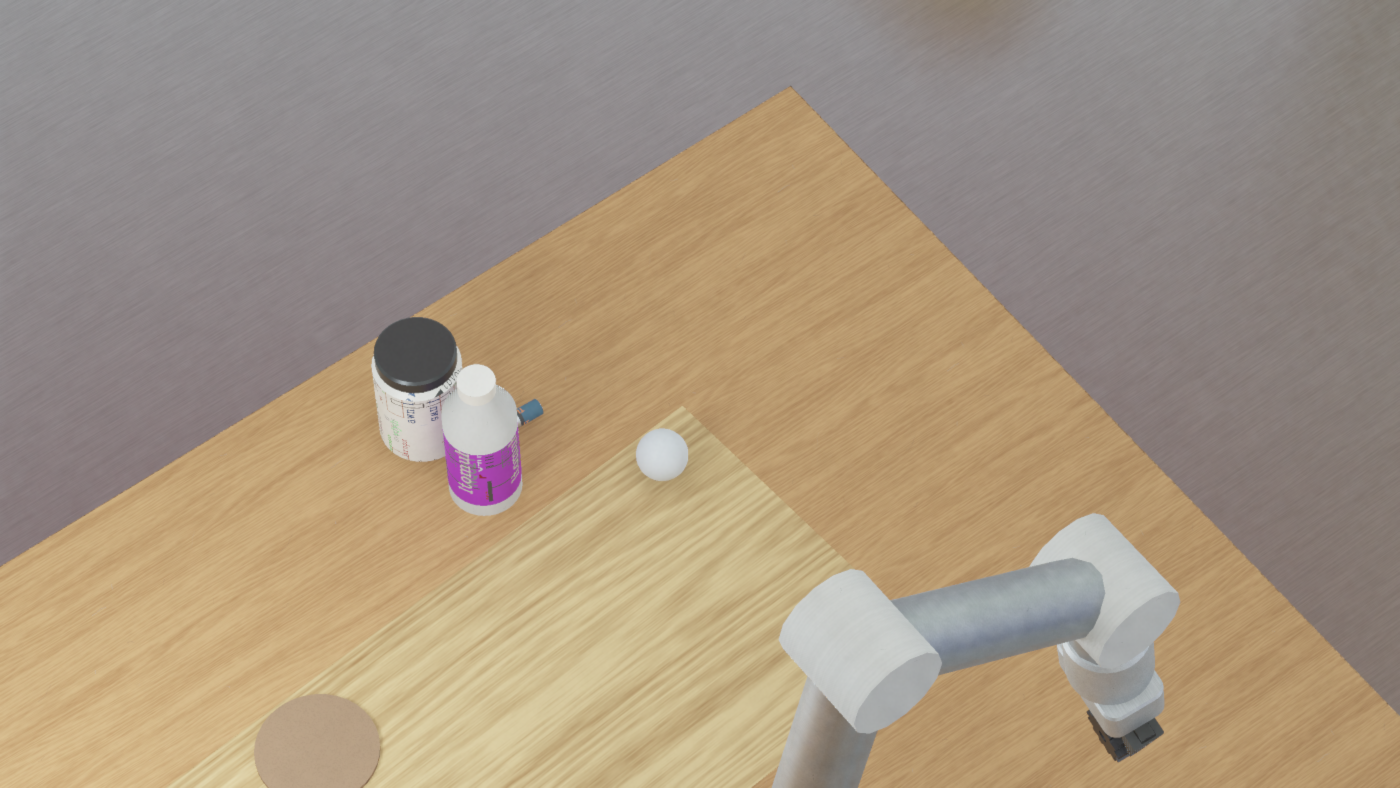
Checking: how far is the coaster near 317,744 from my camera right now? 3.29 meters.
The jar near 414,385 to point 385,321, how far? 1.18 meters.
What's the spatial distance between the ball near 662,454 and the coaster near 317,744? 0.36 meters.
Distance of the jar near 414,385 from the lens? 3.34 meters.
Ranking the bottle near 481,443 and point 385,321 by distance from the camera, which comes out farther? Point 385,321.
